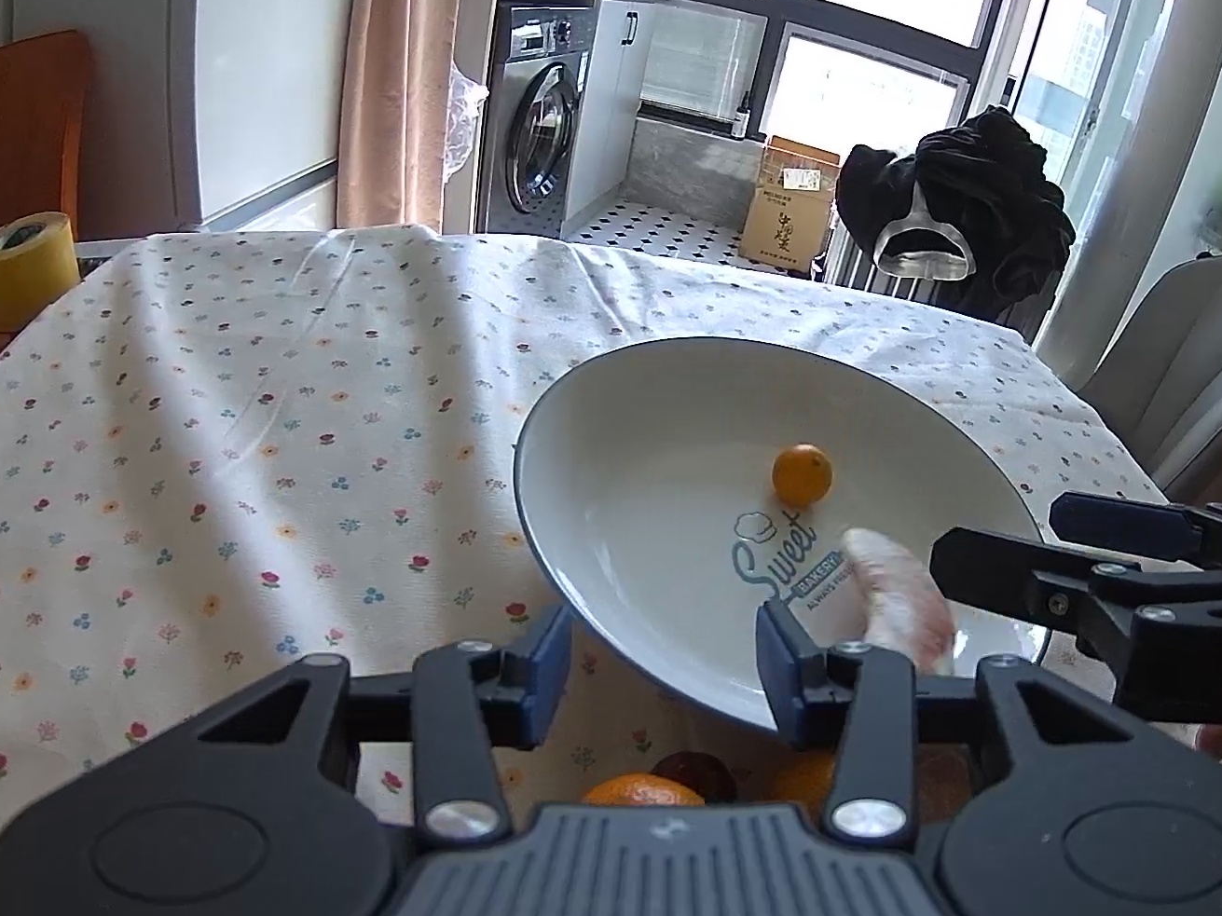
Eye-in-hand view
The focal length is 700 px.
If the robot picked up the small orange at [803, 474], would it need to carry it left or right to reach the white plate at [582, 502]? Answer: left
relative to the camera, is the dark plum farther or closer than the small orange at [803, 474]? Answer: closer
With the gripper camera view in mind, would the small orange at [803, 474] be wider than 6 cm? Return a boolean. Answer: false
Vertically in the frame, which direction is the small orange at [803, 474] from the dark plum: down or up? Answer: up
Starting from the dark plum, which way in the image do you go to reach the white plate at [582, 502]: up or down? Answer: up
